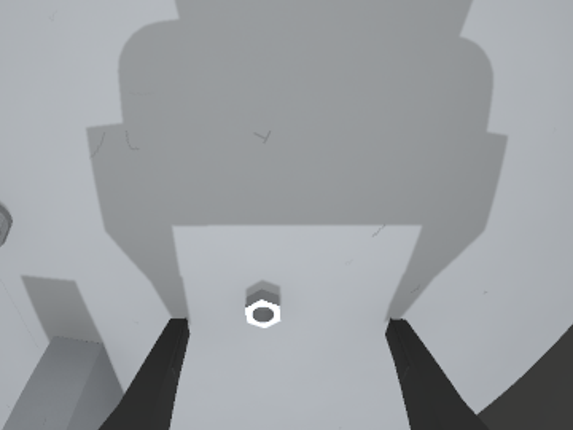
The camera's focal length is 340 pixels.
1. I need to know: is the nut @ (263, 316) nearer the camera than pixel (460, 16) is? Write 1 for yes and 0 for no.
0
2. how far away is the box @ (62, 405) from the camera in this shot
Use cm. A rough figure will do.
About 10 cm
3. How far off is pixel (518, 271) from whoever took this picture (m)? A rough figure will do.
About 0.13 m
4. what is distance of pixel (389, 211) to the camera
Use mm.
About 115 mm
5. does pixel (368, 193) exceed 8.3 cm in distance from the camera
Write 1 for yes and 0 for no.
1
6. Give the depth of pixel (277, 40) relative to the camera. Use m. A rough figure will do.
About 0.09 m
